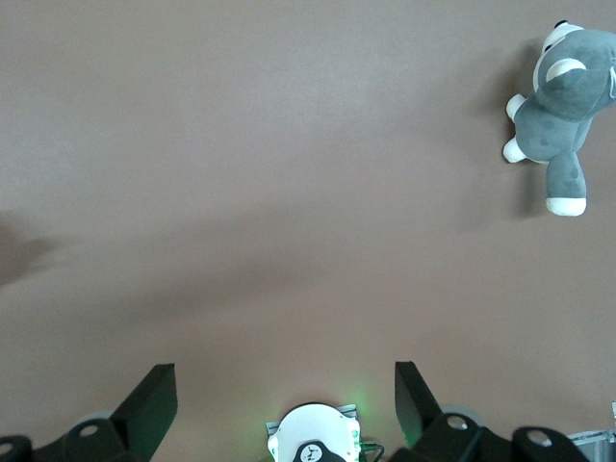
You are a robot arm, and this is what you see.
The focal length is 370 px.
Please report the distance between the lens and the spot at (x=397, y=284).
~683 mm.
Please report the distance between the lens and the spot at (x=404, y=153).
~626 mm.
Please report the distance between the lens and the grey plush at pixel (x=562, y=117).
~527 mm.
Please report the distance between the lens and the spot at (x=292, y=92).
~593 mm.
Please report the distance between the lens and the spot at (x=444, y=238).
~666 mm.
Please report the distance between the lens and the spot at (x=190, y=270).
~655 mm.
